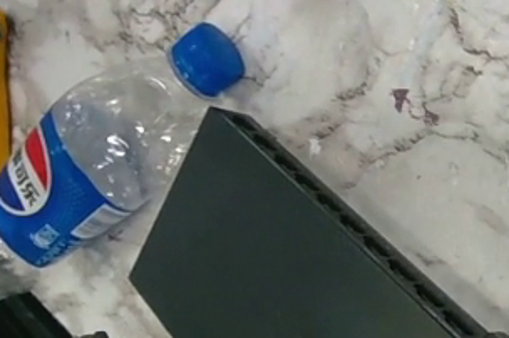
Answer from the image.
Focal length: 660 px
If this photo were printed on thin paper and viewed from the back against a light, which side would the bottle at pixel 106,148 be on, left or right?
Right.
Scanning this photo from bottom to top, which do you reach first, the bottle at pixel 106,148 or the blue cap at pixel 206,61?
The bottle.
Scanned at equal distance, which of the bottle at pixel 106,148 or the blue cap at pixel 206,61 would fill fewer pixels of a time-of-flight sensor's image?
The blue cap.
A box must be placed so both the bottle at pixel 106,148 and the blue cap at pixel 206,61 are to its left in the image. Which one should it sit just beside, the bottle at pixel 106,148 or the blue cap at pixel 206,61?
The blue cap.
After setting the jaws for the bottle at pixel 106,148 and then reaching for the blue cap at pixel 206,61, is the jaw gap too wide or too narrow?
Too wide.
